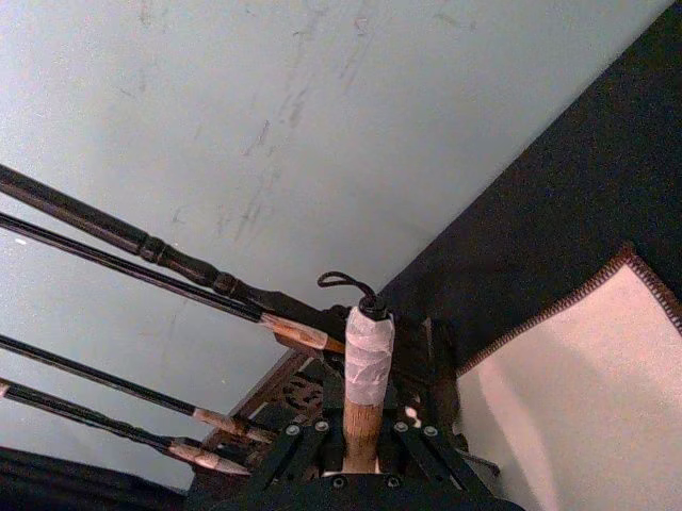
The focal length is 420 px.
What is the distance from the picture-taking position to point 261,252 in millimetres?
434

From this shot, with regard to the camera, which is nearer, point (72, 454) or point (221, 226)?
point (221, 226)

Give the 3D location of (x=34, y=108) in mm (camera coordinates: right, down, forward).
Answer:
(-251, -122, 344)

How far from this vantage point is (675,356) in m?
0.167

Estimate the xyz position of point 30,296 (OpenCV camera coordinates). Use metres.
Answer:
(-0.386, 0.051, 0.520)

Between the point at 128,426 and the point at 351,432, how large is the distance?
297 mm

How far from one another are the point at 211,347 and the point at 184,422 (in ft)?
0.820

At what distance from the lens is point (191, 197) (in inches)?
15.49

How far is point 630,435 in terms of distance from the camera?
0.168 m

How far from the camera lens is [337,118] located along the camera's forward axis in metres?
0.328

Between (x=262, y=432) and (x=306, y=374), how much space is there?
8.3 centimetres

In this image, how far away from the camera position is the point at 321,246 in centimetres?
42.1

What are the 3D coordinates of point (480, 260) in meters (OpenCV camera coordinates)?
(0.105, 0.003, 0.311)

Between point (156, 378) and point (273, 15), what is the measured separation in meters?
0.547

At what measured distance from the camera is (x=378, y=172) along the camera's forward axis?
14.08 inches

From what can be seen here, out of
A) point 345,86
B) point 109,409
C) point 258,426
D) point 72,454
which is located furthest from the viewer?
point 72,454

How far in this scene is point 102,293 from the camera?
0.504 m

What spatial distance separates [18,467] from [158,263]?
96.5cm

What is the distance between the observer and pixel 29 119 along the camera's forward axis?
13.84 inches

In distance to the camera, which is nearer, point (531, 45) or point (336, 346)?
point (336, 346)

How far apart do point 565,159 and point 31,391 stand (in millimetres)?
445

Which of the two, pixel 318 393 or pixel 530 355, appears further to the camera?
pixel 318 393

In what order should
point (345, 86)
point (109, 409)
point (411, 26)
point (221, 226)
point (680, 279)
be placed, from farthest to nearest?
1. point (109, 409)
2. point (221, 226)
3. point (345, 86)
4. point (411, 26)
5. point (680, 279)
